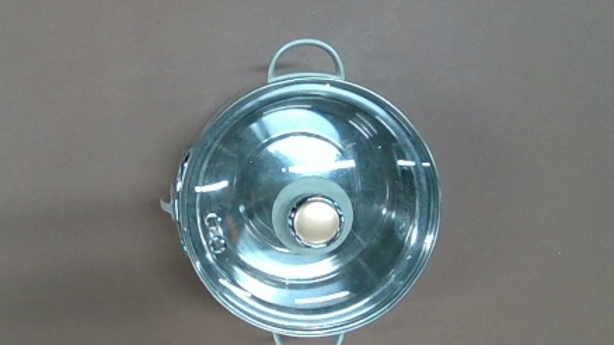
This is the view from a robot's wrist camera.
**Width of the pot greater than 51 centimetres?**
no

